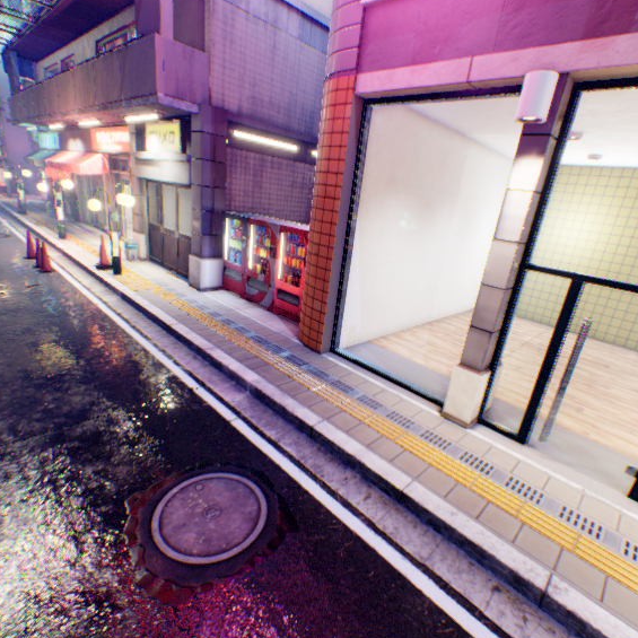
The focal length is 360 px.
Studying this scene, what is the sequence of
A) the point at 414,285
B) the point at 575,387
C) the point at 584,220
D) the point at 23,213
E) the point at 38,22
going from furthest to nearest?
the point at 23,213, the point at 38,22, the point at 584,220, the point at 414,285, the point at 575,387

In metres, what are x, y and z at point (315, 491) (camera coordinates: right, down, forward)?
(-0.03, 1.86, 3.86)

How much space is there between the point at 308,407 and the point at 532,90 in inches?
173

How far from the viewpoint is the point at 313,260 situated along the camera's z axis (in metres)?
6.53

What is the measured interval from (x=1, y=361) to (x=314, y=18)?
34.7 feet

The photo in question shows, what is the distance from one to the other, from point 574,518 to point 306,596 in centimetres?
282

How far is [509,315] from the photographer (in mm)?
4599

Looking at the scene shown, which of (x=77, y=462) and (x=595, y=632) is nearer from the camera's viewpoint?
(x=595, y=632)

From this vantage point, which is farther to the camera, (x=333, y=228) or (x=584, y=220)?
(x=584, y=220)

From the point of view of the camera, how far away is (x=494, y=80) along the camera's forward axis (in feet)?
13.4

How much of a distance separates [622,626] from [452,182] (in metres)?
7.87

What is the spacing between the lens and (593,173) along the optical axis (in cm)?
929

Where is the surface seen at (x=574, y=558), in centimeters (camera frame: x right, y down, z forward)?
(231, 216, 313)

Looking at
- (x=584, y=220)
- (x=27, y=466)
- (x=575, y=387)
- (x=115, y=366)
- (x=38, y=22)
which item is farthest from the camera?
(x=38, y=22)

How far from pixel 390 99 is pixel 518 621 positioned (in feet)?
20.2

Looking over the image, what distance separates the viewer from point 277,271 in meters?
8.30

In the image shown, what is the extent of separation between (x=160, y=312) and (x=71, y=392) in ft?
9.95

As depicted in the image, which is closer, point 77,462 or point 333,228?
point 77,462

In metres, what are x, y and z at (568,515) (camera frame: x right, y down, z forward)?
(2.59, 2.04, 3.61)

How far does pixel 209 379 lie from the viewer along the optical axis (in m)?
5.83

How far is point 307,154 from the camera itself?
1095cm

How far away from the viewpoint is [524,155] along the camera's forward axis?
3.99m

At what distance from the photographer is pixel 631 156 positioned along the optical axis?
754 centimetres
